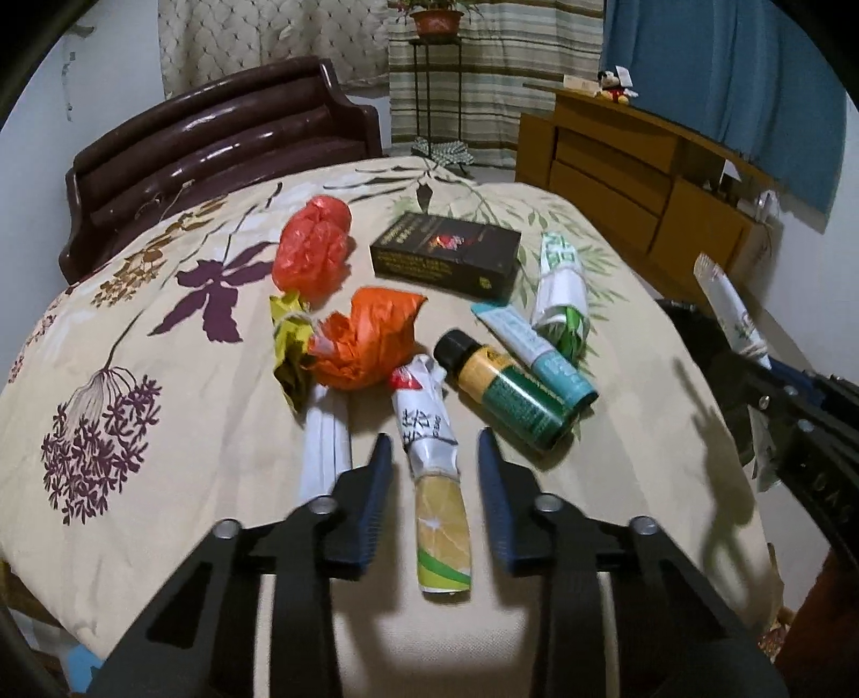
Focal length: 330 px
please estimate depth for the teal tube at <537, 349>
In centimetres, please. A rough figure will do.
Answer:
That's 16 cm.
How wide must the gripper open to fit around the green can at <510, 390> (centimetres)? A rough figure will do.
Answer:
Something like 2 cm.
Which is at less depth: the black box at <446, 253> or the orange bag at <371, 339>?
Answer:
The orange bag is closer to the camera.
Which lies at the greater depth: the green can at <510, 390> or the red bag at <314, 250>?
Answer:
The red bag is the more distant one.
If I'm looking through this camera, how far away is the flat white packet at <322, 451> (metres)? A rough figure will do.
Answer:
The depth is 0.13 m.
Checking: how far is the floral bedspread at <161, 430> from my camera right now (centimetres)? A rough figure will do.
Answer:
That's 14 cm.
